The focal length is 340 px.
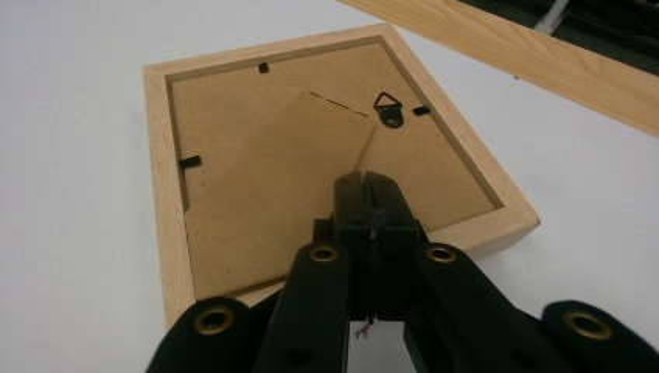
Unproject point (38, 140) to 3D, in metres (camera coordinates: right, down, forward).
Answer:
(-0.139, -0.022, 0.160)

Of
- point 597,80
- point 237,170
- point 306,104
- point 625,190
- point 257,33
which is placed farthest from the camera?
point 597,80

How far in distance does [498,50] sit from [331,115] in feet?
0.592

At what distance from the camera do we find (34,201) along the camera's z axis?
0.468ft

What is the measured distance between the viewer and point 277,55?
0.506ft

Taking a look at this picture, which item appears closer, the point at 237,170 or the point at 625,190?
the point at 237,170

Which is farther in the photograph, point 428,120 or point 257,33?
point 257,33

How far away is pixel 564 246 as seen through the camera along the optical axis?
0.141 meters

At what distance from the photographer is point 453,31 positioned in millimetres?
257

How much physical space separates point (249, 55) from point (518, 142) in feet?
0.456

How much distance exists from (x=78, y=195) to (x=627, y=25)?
193.4cm

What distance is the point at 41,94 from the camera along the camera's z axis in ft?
0.579

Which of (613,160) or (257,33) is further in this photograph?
(257,33)

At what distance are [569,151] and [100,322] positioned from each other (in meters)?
0.219

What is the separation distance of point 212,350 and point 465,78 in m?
0.197

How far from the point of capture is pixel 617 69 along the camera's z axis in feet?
0.789

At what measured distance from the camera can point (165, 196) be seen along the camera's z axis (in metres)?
0.112

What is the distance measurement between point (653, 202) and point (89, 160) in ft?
0.855

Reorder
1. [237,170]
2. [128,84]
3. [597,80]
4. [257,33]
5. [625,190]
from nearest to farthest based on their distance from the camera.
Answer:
1. [237,170]
2. [625,190]
3. [128,84]
4. [257,33]
5. [597,80]

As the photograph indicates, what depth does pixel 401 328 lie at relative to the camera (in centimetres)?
11.6

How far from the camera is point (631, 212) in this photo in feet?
0.497

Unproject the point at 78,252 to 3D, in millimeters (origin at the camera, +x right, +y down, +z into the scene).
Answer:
(-98, 26, 131)

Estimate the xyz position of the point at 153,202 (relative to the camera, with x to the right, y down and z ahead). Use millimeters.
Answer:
(-75, 7, 144)
